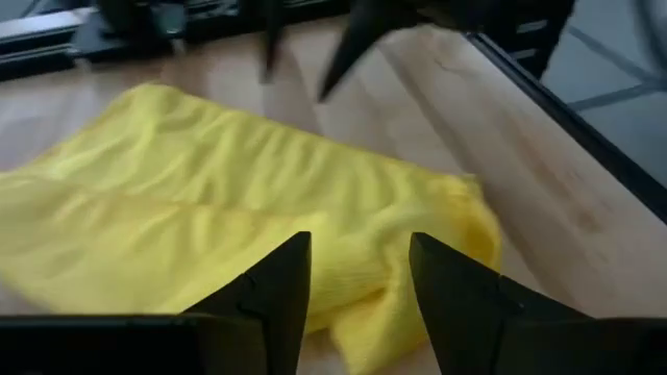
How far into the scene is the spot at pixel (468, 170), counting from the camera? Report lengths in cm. Around 24.5 cm.
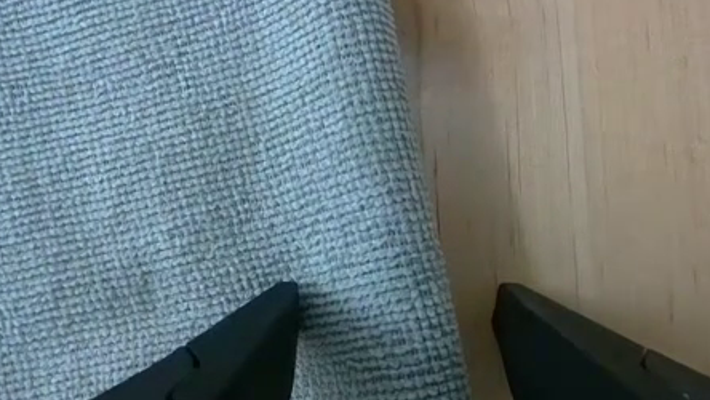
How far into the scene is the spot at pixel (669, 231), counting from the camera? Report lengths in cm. Around 10.1 cm.
